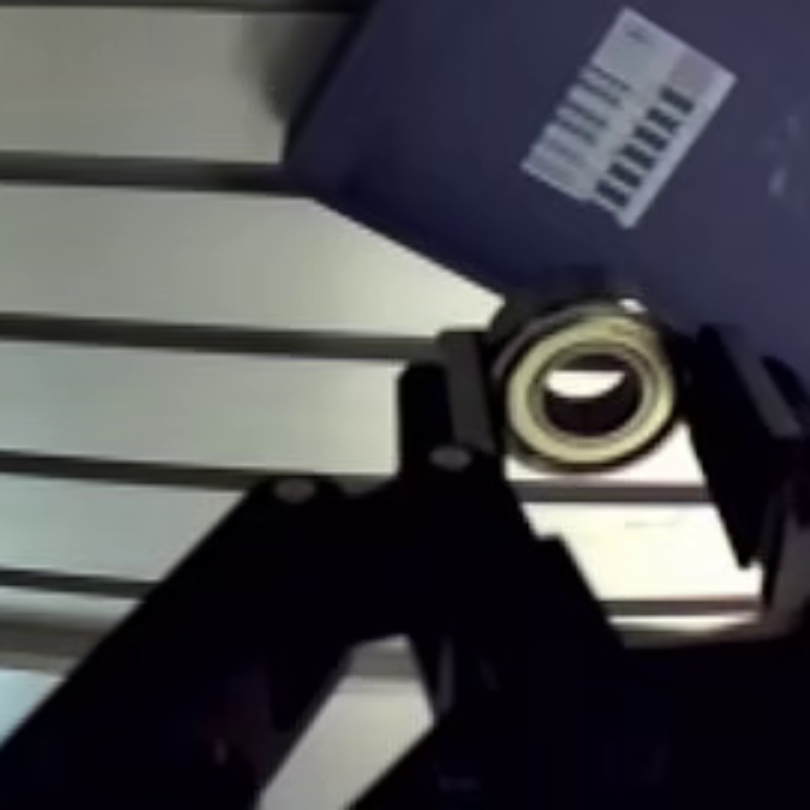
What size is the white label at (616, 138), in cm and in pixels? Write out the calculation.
Actual span ≈ 5.0 cm
Endpoints: (577, 201), (680, 39)
Span in pixels = √((680 − 577)² + (201 − 39)²) = 192 px
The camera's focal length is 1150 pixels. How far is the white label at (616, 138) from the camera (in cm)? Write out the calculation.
Distance from the camera = focal length × actual span ÷ span in pixels = 1150 × 5.0 ÷ 192 = 29.9 cm
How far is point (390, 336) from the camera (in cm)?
33.1
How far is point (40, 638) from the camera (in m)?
0.374
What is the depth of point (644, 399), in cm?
17.7
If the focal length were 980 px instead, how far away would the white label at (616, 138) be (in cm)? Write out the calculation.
Distance from the camera = focal length × actual span ÷ span in pixels = 980 × 5.0 ÷ 192 = 25.5 cm
